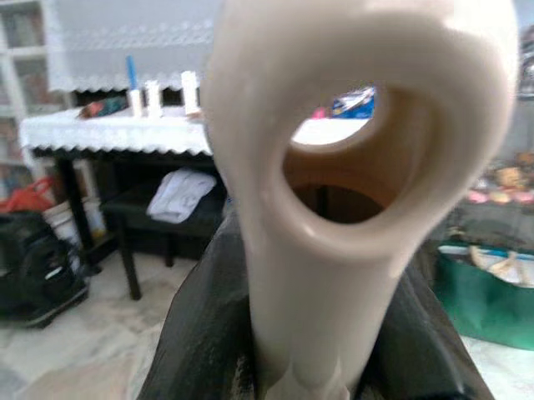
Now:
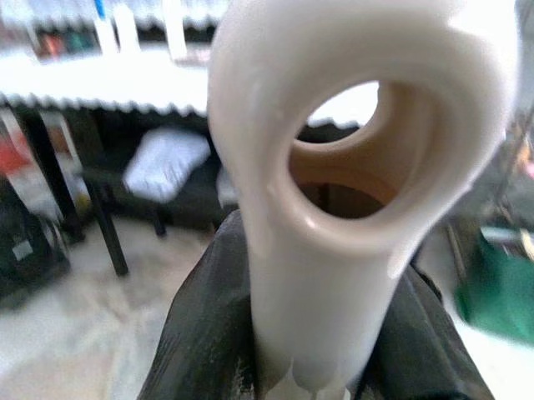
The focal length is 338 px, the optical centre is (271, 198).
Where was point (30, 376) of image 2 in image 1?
[60, 379]
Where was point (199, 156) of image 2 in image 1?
[210, 190]
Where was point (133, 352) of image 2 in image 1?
[148, 358]
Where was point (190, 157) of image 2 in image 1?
[202, 191]
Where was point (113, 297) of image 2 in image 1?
[128, 315]
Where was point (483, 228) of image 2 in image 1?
[440, 248]
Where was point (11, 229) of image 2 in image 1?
[47, 254]
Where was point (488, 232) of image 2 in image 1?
[444, 250]
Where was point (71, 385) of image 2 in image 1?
[96, 386]
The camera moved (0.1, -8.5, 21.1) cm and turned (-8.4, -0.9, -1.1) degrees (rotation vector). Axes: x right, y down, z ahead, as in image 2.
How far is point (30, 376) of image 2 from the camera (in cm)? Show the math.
Match in image 1: (60, 379)
Lens distortion: small
Without the rotation = (60, 379) rotated by (8.4, 0.9, 1.1) degrees = (77, 315)
Shift in y = 315 - 376 = -61 px
Pixels from centre = 315 - 198 = 117 px
Depth = (focal length * move down - pixels from centre * move ahead) / shift = (338 * (-8.5) - 117 * 21.1) / (-61) = (-2873 - 2468.7) / (-61) = -5341.7 / (-61) = 87.6 cm
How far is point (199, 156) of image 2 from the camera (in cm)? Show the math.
Match in image 1: (210, 190)
Lens distortion: small
Without the rotation = (210, 190) rotated by (8.4, 0.9, 1.1) degrees = (215, 139)
Shift in y = 139 - 156 = -17 px
Pixels from centre = 139 - 198 = -59 px
Depth = (focal length * move down - pixels from centre * move ahead) / shift = (338 * (-8.5) - (-59) * 21.1) / (-17) = (-2873 - (-1244.9)) / (-17) = -1628.1 / (-17) = 95.8 cm
